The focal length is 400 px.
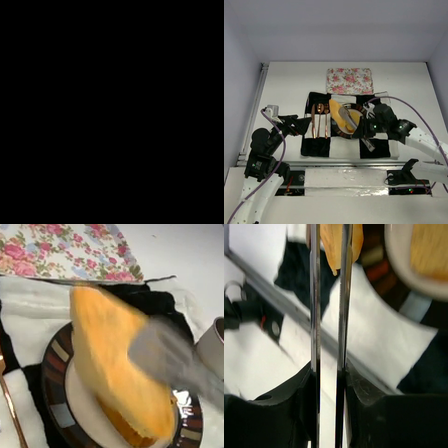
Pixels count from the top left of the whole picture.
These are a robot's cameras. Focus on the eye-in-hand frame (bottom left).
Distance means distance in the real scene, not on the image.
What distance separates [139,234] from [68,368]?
15.34 inches

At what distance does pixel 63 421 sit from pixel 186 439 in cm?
16.6

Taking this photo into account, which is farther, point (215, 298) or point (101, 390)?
point (215, 298)

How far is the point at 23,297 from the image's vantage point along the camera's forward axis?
48.6 centimetres

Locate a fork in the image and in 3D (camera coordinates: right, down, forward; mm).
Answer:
(6, 393), at (-108, 60, 406)

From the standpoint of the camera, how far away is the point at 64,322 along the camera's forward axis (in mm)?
506

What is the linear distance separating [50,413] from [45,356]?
0.067 meters

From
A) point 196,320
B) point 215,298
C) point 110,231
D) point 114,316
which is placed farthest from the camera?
point 215,298

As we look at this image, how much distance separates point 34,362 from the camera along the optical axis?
0.448m

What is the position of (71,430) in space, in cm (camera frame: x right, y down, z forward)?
(-4.2, 9.8, 40.6)

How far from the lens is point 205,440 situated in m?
0.515

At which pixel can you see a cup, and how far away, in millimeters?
[223, 345], 526 millimeters

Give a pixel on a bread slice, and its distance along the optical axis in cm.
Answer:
[107, 358], 34.2 cm

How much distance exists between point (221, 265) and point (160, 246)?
16.9 cm

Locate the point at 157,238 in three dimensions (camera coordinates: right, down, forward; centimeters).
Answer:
(9.1, -19.0, 78.9)

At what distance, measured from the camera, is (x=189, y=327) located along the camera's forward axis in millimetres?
635

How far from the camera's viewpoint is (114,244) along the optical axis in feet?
2.270

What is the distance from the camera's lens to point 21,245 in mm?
570

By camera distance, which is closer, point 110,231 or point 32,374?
point 32,374

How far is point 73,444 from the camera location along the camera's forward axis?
15.44 inches
